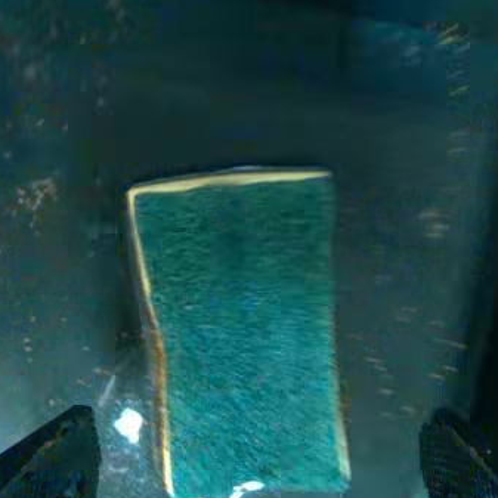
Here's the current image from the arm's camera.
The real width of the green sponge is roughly 4.8 centimetres.
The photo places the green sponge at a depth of 12.5 centimetres.
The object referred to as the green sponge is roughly 8.7 centimetres long.
